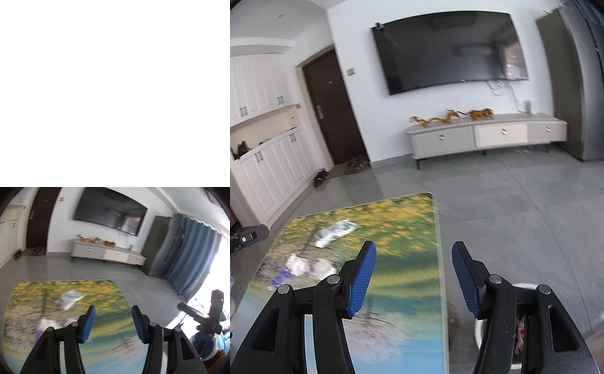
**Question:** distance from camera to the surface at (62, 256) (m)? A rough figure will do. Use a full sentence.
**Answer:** The surface at (62, 256) lies at roughly 1.6 m from the camera.

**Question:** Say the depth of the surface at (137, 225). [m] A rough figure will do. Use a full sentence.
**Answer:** The camera sees the surface at (137, 225) at a depth of 1.8 m.

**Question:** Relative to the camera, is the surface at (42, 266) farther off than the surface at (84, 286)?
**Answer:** Yes

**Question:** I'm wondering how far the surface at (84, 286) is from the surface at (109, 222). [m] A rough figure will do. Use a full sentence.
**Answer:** The actual distance between the surface at (109, 222) and the surface at (84, 286) is close to 1.7 m.

